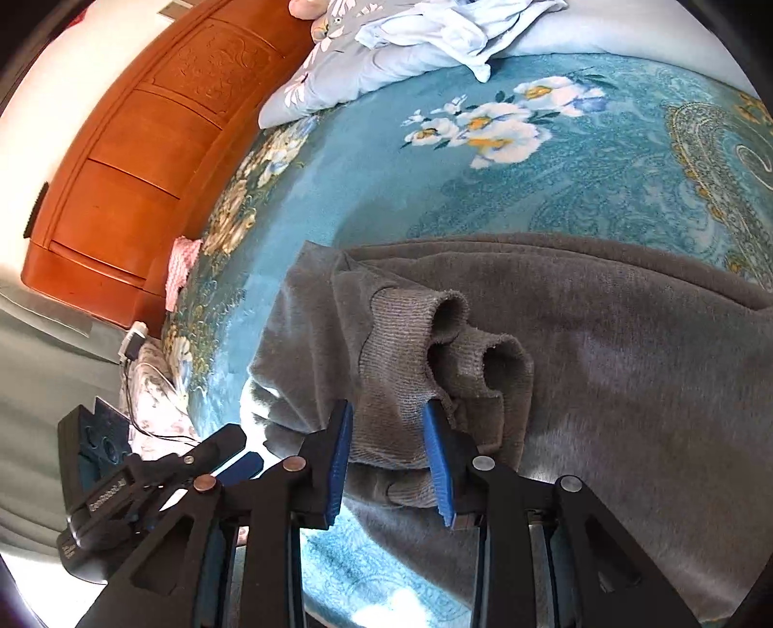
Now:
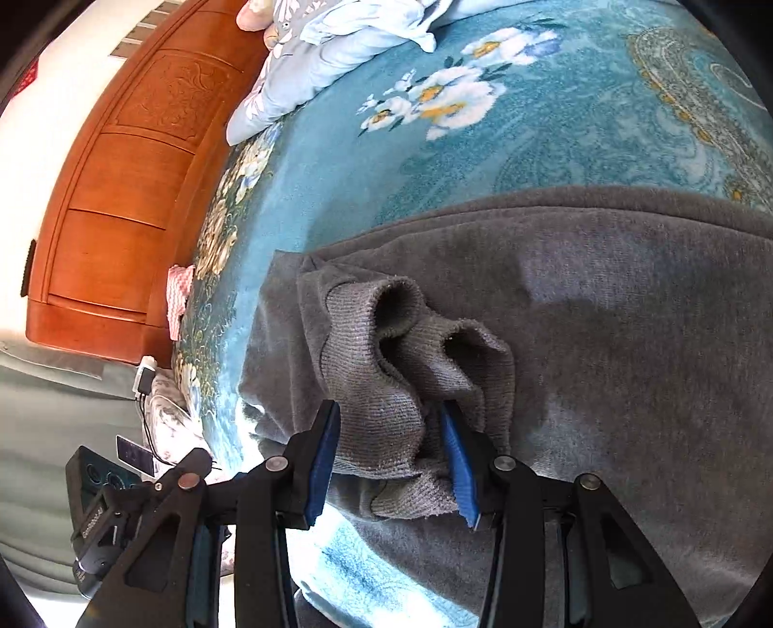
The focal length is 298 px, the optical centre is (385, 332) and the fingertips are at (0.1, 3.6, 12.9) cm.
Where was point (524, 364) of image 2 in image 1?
[540, 379]
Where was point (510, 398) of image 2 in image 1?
[527, 406]
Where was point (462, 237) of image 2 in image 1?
[501, 265]
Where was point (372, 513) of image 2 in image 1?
[387, 499]
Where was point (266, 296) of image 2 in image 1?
[292, 284]
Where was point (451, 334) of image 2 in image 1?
[492, 345]
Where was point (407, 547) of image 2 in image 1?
[410, 537]
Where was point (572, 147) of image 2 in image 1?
[602, 203]
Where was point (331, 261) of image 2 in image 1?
[363, 262]
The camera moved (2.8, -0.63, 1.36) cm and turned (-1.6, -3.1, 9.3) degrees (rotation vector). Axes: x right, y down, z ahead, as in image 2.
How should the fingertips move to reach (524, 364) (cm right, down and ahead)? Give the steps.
Match in image 1: (540, 379)
Lens distortion: too large to triangulate
Depth by eye ≈ 11.1 cm
Right of the camera ≈ 5.7 cm
Down from the camera ≈ 1.3 cm
Offset = (right, down, depth) - fingertips = (5.7, 1.3, 11.1) - (0.1, 3.6, 12.9) = (5.6, -2.3, -1.8) cm
Between the fingers? no
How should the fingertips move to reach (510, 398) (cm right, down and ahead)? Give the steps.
Match in image 1: (527, 406)
Lens distortion: too large to triangulate
Depth by eye ≈ 11.2 cm
Right of the camera ≈ 5.1 cm
Down from the camera ≈ 2.7 cm
Offset = (right, down, depth) - fingertips = (5.1, 2.7, 11.2) - (0.1, 3.6, 12.9) = (5.0, -0.9, -1.7) cm
Between the fingers? maybe
